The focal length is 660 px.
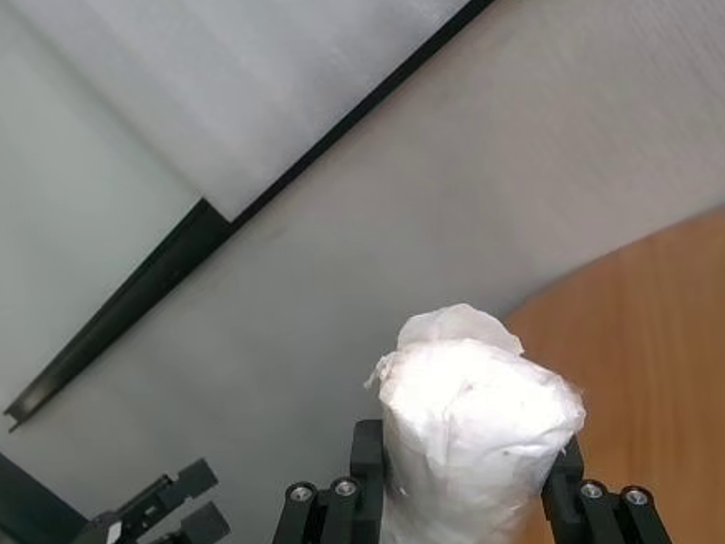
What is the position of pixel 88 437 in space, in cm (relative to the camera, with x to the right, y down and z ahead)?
(-65.3, 39.6, 162.4)

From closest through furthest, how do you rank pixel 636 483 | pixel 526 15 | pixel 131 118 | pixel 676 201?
pixel 636 483 < pixel 526 15 < pixel 676 201 < pixel 131 118

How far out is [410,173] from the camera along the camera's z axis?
635 mm

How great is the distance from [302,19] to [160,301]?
592 mm

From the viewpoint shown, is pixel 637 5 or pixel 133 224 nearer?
pixel 637 5

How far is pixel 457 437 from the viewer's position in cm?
14.2

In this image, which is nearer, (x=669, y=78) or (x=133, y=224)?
(x=669, y=78)

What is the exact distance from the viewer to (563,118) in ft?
1.713

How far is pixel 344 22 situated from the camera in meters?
0.538

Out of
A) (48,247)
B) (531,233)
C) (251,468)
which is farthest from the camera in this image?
(251,468)

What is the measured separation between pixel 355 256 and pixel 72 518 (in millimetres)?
1879

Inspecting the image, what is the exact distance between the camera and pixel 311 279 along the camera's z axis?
0.814 meters

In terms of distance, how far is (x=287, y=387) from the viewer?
1.011 m

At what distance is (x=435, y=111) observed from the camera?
0.577 meters

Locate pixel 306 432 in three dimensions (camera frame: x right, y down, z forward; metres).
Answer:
(-0.090, 0.262, 1.082)

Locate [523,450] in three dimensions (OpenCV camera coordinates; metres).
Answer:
(0.035, 0.039, 0.141)

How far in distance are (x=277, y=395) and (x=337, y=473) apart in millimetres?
192

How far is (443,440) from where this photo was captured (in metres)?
0.143

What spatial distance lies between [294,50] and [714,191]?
372 millimetres

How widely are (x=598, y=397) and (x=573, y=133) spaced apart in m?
0.220

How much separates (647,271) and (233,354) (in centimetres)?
68.1

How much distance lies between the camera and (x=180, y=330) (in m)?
1.056

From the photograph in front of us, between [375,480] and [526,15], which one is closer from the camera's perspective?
[375,480]
